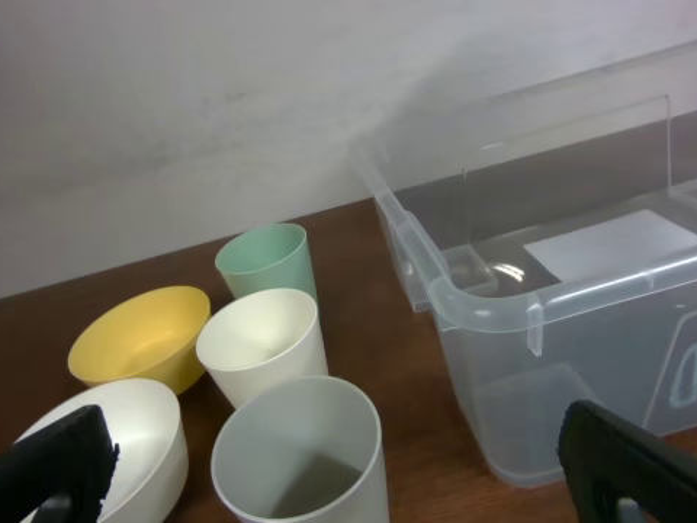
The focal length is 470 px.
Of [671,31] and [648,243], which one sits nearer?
[648,243]

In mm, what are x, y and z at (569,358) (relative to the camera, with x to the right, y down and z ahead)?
(92, 40, 196)

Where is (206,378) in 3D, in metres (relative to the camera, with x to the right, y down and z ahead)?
(-0.117, 0.097, 0.387)

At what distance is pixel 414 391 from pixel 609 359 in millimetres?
148

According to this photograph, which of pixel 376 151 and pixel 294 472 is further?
pixel 376 151

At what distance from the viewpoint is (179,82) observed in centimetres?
53.4

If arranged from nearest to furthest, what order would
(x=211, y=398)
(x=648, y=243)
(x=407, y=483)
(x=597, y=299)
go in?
(x=597, y=299) → (x=407, y=483) → (x=211, y=398) → (x=648, y=243)

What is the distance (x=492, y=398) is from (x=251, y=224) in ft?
1.547

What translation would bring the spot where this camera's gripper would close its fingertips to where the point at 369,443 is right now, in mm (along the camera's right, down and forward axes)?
(12, 51, 123)

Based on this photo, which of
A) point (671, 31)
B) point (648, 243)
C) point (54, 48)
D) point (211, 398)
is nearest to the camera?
point (211, 398)

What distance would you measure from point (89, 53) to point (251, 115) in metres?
0.186

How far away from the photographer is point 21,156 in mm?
549

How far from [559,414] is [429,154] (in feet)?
0.835

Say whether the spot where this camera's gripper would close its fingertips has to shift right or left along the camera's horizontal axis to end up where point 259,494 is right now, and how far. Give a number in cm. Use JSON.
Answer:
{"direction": "left", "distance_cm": 4.1}

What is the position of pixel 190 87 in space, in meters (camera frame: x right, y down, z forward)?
(-0.181, -0.199, 0.537)

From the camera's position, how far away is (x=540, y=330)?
0.589ft

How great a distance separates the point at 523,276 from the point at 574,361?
0.692 feet

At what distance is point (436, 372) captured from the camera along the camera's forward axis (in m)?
0.336

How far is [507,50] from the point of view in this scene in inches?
22.04

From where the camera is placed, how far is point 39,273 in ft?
2.020

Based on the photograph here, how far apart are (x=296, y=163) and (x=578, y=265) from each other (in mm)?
347

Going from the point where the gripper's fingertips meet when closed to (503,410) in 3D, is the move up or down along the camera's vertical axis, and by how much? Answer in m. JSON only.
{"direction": "down", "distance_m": 0.032}

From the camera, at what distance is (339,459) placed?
0.251 meters

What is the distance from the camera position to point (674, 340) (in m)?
0.205

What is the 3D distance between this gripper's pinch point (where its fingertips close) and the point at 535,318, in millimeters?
105

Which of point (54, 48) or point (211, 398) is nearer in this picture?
point (211, 398)

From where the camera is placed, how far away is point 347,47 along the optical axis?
53.8 centimetres
